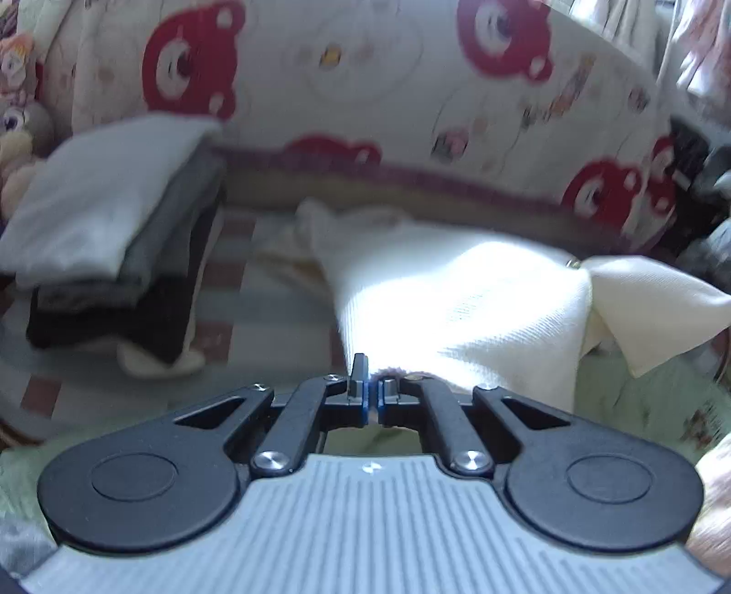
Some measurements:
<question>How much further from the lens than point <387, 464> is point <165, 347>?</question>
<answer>0.257 meters</answer>
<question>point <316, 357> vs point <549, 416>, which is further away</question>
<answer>Point <316, 357></answer>
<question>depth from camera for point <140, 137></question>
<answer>0.338 meters</answer>
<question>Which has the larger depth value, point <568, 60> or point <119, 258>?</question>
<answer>Point <568, 60></answer>
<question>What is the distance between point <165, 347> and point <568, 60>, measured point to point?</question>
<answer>0.867 meters</answer>
